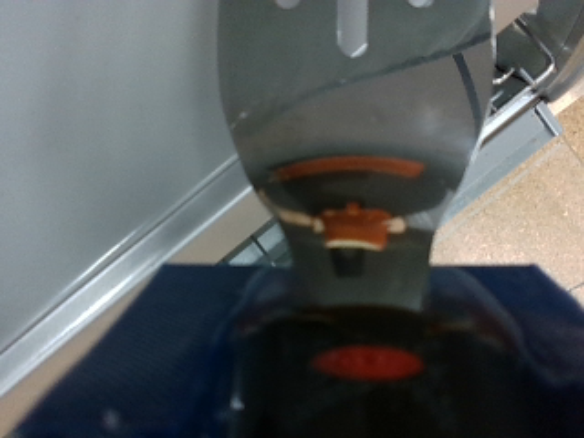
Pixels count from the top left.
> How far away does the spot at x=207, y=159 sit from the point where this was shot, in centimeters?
roughly 15.5 cm
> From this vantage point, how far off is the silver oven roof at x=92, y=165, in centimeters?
roughly 15.8 cm
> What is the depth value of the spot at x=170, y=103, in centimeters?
roughly 15.7 cm
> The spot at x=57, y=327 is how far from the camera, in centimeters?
roughly 16.0 cm
